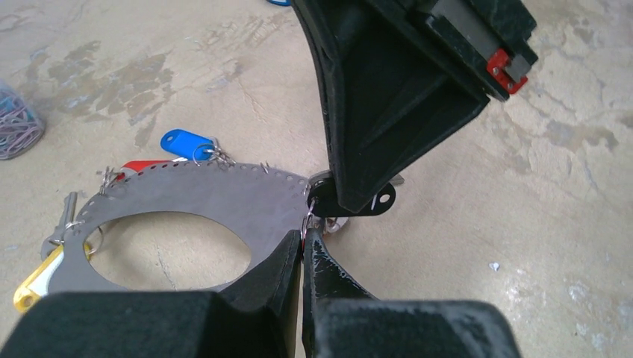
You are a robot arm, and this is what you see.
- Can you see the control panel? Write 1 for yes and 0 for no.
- 0
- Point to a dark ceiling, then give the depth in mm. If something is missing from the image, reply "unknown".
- unknown
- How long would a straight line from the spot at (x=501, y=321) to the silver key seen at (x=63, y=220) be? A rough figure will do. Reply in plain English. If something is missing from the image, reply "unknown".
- Estimated: 275 mm.
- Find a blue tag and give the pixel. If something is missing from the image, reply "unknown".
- (x=185, y=143)
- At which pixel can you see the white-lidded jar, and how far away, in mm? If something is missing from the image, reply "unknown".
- unknown
